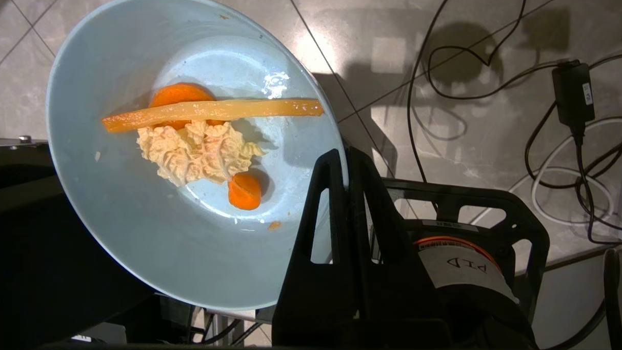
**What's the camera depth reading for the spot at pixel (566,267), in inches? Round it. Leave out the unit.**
30

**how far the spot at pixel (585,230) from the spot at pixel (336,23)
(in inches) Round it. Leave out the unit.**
29

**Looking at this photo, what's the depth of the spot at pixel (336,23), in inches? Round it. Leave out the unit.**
28

